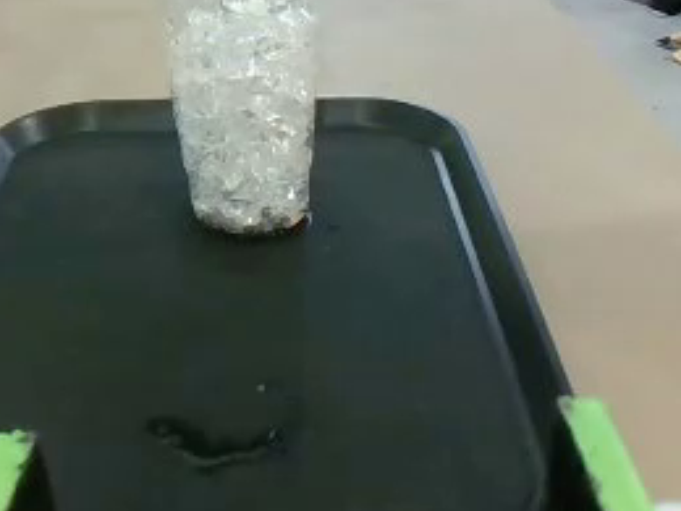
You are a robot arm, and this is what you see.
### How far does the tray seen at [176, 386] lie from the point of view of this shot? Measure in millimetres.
About 332 mm from the camera.

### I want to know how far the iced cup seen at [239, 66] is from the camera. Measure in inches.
15.0 in from the camera.

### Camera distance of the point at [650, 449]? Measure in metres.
Maybe 0.302 m.

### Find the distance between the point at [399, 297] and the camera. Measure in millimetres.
The point at [399, 297] sits about 375 mm away.

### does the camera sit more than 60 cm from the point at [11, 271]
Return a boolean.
false

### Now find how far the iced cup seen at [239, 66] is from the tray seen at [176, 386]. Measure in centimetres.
About 13.4 cm apart.

